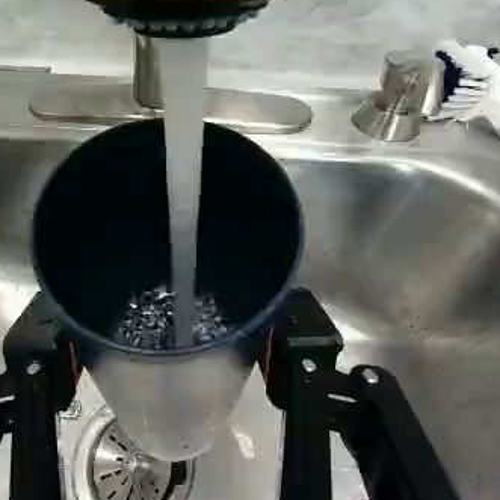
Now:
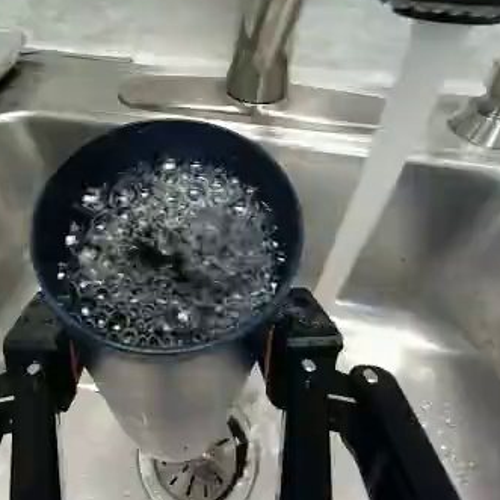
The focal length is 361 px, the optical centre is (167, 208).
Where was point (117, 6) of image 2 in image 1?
[28, 16]
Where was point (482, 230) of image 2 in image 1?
[390, 220]
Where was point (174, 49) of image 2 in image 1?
[91, 56]
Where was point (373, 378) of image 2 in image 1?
on the gripper
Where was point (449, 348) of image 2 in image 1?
[377, 335]
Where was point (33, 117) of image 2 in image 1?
out of view
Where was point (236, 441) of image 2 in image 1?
hidden
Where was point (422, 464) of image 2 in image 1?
on the gripper
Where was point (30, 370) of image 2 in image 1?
on the gripper
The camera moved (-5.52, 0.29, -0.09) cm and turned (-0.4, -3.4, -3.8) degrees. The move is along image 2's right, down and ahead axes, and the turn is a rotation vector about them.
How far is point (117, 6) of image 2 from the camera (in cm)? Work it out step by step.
Match in image 1: (28, 16)
Lens distortion: small
Without the rotation = (28, 16) rotated by (0.4, 3.4, 3.8) degrees = (64, 9)
Shift in x = 64 - 117 = -53 px
Pixels from centre = 64 - 167 = -103 px
Depth = (focal length * move right - pixels from centre * move ahead) / shift = (361 * (-5.52) - (-103) * (-0.09)) / (-53) = (-1992.72 - 9.27) / (-53) = -2001.99 / (-53) = 37.8 cm
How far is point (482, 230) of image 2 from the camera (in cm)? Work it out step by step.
Match in image 1: (390, 220)
Lens distortion: too large to triangulate
Depth ≈ 30.0 cm
